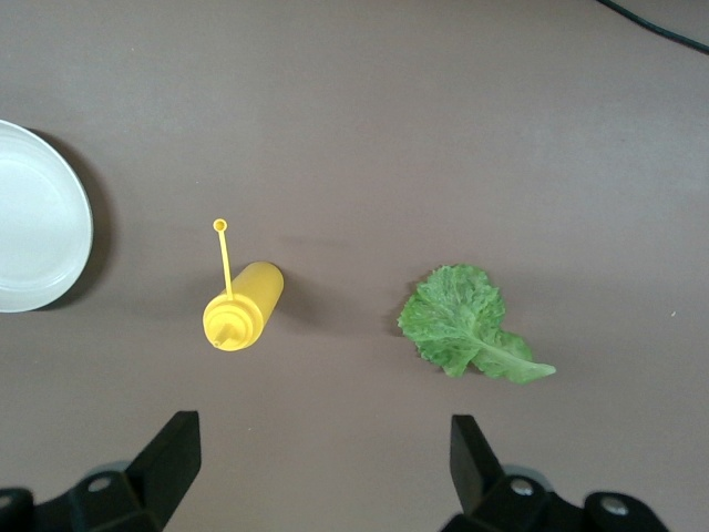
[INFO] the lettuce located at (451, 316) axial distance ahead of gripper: 30 cm.
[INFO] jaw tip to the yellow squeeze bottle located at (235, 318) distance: 18 cm.
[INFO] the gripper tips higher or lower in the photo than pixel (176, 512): Higher.
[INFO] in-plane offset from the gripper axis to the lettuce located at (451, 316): 11 cm right, then 3 cm down.
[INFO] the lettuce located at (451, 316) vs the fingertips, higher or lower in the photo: Higher.
